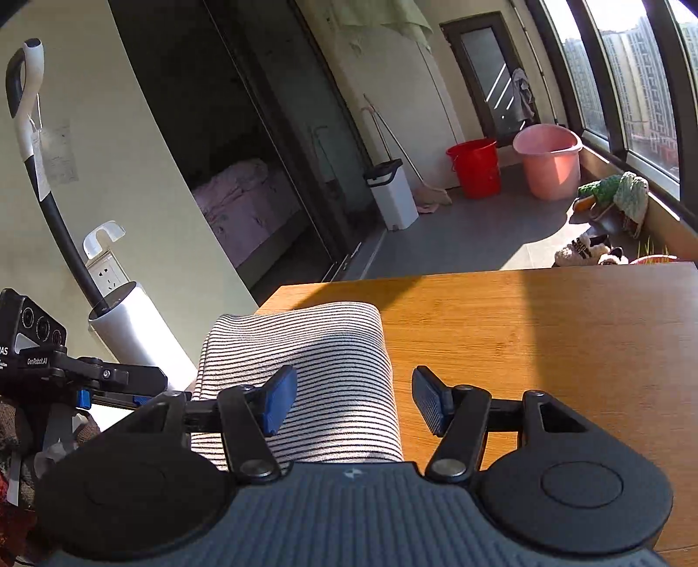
[request] Quick one: depth of the spot at (194, 42) (inches)? Leave out the unit.
[reply] 46.7
[request] Point to a wooden table, then give the depth in inches.
[reply] (545, 331), 9.5 inches
[request] The spot at (578, 169) vs the spot at (522, 356): is the first one nearer the camera? Write 1 for yes and 0 for no.
[reply] 0
